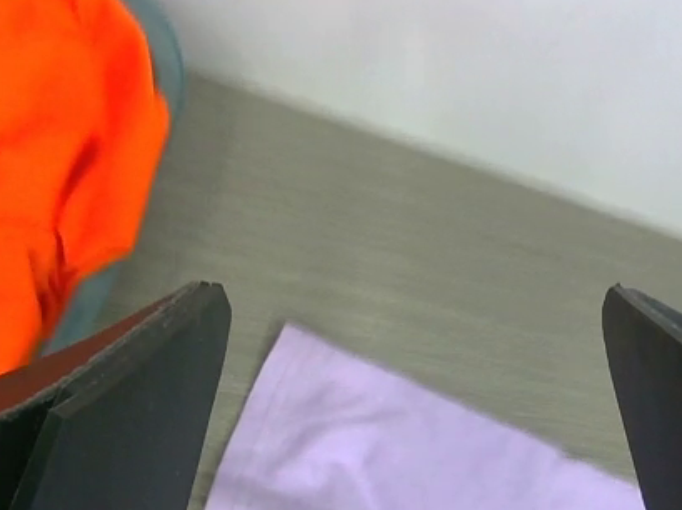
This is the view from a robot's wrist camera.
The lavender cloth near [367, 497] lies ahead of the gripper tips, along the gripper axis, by 3.0 centimeters.
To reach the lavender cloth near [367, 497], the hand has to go left.
